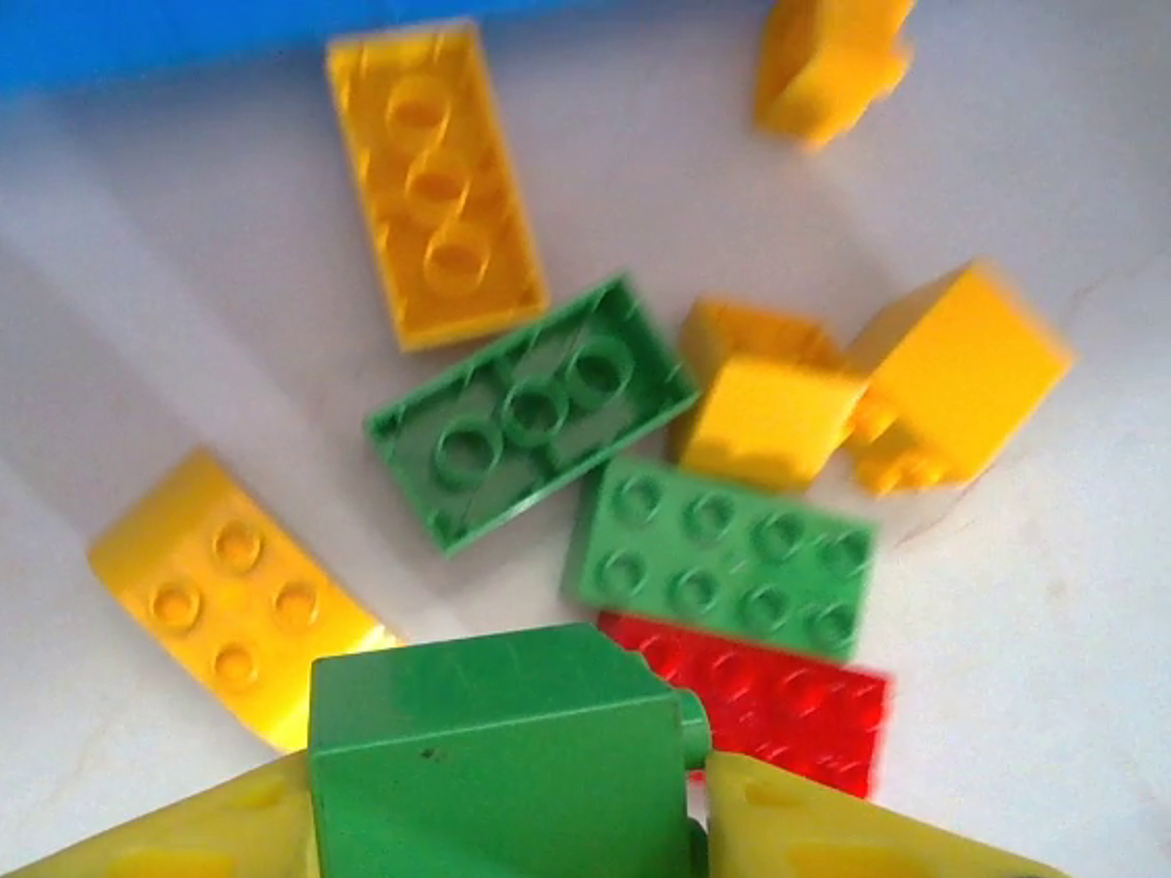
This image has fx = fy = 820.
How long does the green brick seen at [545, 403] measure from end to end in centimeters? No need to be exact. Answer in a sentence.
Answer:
The true length of the green brick seen at [545, 403], not its pixel size, is 6 centimetres.
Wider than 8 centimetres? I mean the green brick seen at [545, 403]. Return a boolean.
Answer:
false
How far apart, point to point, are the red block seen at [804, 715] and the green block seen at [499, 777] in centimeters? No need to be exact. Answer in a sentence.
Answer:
A string stretched from the red block seen at [804, 715] to the green block seen at [499, 777] would measure 12 centimetres.
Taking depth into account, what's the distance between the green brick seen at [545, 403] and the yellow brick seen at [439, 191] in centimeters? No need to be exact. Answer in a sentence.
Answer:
The green brick seen at [545, 403] and the yellow brick seen at [439, 191] sit about 5 centimetres from each other.
